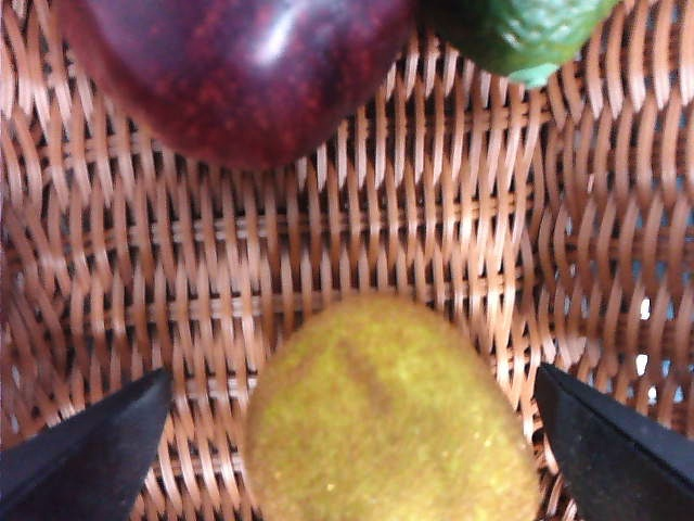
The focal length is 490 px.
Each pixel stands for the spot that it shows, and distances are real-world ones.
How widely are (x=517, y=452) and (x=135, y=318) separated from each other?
98mm

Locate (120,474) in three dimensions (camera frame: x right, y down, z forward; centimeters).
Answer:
(-4.8, 4.3, 10.0)

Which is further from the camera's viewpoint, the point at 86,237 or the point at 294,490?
the point at 86,237

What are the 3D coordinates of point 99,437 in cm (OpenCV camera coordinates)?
(-4.8, 3.3, 9.3)

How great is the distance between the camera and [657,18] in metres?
0.10

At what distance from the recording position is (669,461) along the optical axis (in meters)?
0.08

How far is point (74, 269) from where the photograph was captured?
12.6 centimetres

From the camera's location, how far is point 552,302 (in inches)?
5.46

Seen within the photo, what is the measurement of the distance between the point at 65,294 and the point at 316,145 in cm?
7.8

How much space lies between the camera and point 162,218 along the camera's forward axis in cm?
12.7

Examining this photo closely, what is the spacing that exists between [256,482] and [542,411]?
0.222 feet

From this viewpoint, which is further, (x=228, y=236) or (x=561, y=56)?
(x=228, y=236)

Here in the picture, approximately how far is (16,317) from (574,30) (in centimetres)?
13.7

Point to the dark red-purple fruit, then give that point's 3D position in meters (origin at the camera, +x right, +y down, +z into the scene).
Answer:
[233, 72], at (-0.019, -0.029, 0.076)

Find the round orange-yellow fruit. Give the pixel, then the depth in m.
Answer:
[390, 418], 0.090 m

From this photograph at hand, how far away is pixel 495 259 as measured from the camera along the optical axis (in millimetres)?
140

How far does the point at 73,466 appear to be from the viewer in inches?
3.39

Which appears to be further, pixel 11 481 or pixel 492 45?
pixel 492 45

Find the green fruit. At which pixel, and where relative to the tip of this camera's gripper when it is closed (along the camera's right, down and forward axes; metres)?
[519,32], offset (0.030, -0.073, -0.029)

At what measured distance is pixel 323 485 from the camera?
0.09 meters
